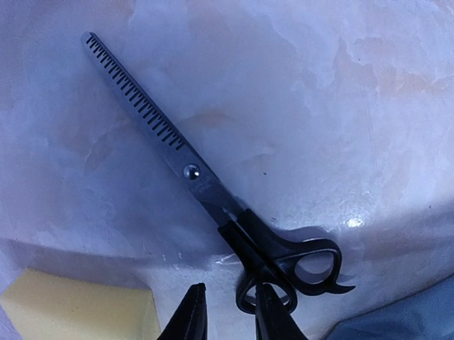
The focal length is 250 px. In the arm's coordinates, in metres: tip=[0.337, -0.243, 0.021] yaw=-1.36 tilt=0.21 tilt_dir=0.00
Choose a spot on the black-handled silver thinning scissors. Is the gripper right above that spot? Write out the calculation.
Black-handled silver thinning scissors: at (268, 256)
Where the gripper would land: (229, 273)
Offset right in the picture ≈ 0.018 m
Offset up in the picture ≈ 0.012 m
Picture right, in the arm's axes = (cos(yaw), sin(yaw)) = (cos(-1.36), sin(-1.36)) = (0.209, -0.978)
Picture up, in the arm's axes = (-sin(yaw), cos(yaw)) = (0.978, 0.209)
Move = offset right × picture right + offset up × picture up = 0.018 × (0.209, -0.978) + 0.012 × (0.978, 0.209) = (0.015, -0.015) m
Goal = tip + move = (0.337, -0.243) + (0.015, -0.015) = (0.352, -0.258) m
Distance to move = √(0.015² + (-0.015)²) = 0.021 m
Lined up (within 0.02 m)? 0.021 ≥ 0.02, so no
